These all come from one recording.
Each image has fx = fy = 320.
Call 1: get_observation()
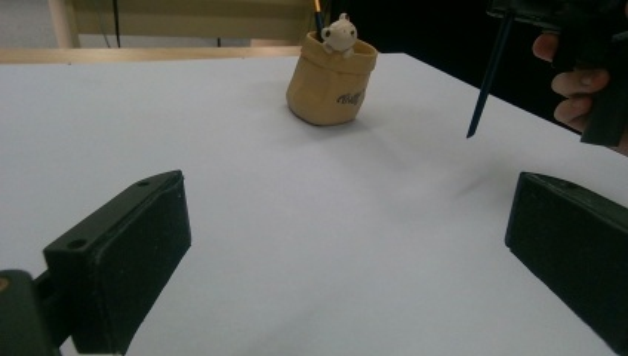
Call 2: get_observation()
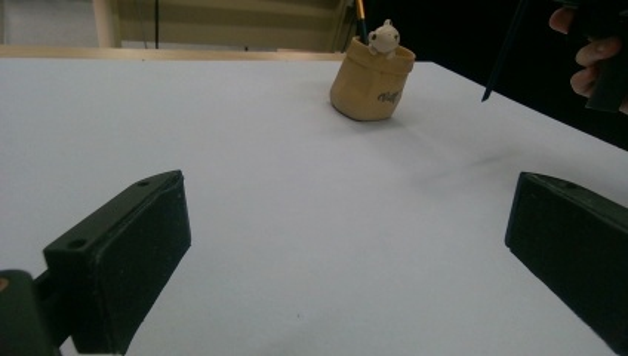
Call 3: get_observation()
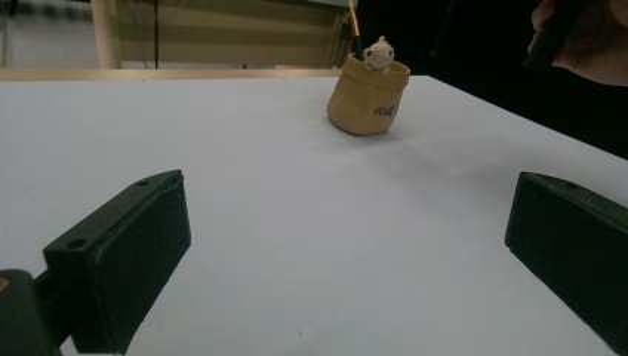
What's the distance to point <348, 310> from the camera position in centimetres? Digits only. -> 17.7
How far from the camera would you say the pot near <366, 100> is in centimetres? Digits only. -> 34.8
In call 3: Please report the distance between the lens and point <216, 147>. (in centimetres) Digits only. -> 28.6
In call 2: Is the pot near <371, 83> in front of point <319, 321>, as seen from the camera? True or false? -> False
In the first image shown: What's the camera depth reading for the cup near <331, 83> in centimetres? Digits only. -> 30.8
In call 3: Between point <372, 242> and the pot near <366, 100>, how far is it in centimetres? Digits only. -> 17.8
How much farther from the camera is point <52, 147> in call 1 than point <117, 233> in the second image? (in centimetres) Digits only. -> 15.9
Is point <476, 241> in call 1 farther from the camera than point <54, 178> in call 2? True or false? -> True
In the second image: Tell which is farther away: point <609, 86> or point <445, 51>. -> point <445, 51>
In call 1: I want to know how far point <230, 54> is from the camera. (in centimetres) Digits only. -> 50.6
